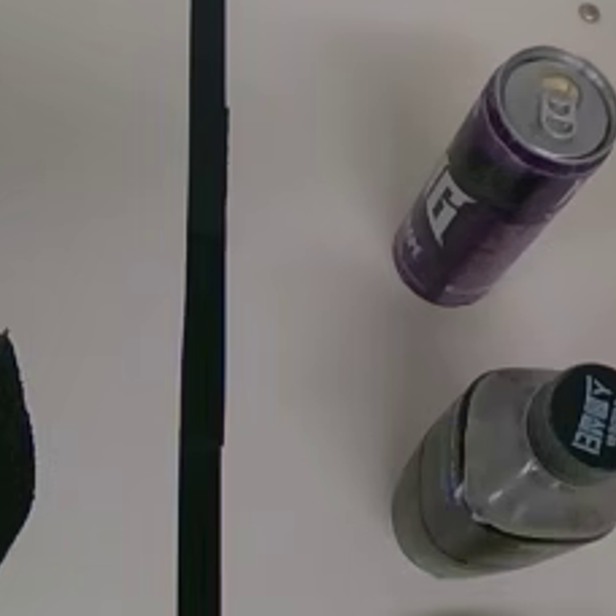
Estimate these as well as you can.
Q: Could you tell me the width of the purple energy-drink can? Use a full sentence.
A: From the image, the width of the purple energy-drink can is estimated at 53 millimeters.
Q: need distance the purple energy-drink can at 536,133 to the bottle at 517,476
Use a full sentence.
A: The straight-line distance between the purple energy-drink can at 536,133 and the bottle at 517,476 is 134 millimeters.
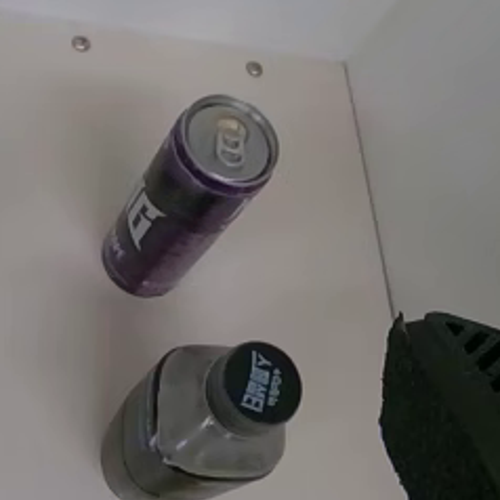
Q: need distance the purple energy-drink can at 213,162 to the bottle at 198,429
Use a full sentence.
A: The straight-line distance between the purple energy-drink can at 213,162 and the bottle at 198,429 is 134 millimeters.
